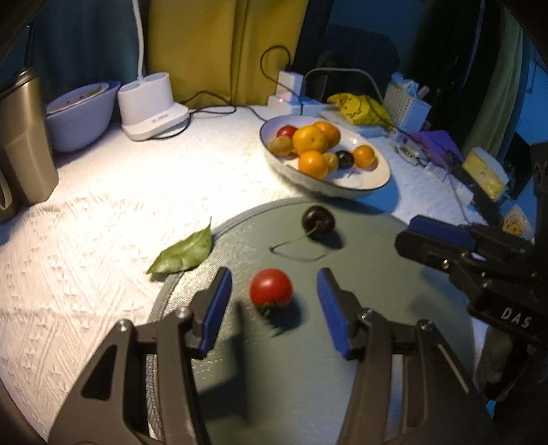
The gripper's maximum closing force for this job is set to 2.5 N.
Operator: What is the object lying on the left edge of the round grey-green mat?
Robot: A green leaf.
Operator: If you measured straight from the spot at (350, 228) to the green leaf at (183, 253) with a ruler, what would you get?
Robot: 0.151 meters
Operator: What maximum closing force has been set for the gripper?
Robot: The maximum closing force is set to 2.5 N.
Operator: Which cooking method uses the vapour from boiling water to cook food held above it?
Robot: Steaming.
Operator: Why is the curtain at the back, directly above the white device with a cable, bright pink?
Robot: It is yellow, not pink.
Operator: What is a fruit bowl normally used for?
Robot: Holding and serving fruit.
